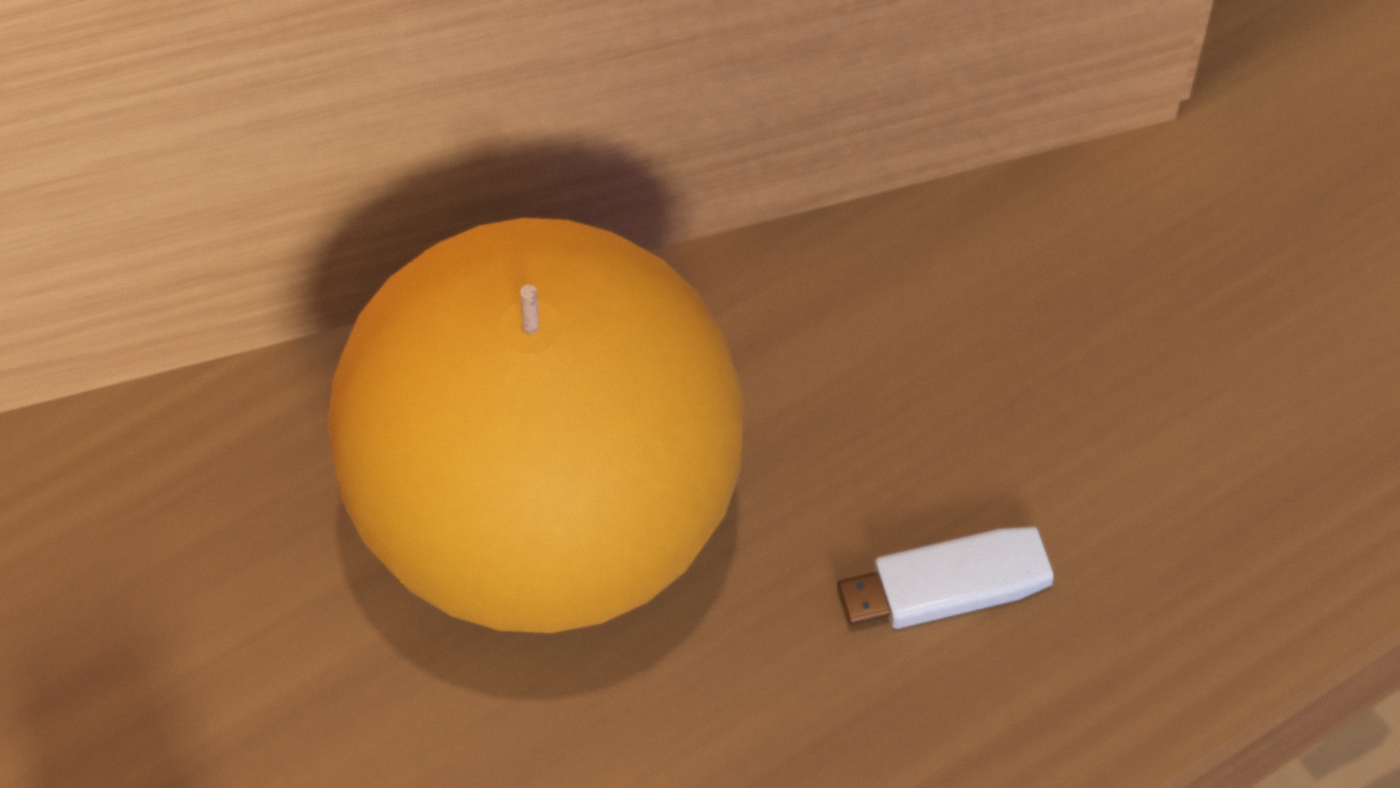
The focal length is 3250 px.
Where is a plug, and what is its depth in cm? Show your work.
Pixel: (948, 578)
Edge pixels: (842, 603), (1045, 555)
Apparent span = √((1045 - 842)² + (603 - 555)²) = 209 px
True span ≈ 3.5 cm
Distance = focal length · true span / apparent span = 3250 · 3.5 / 209 = 54.4 cm
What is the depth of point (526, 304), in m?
0.49
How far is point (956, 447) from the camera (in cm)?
55.7
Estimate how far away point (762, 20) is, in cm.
52.6
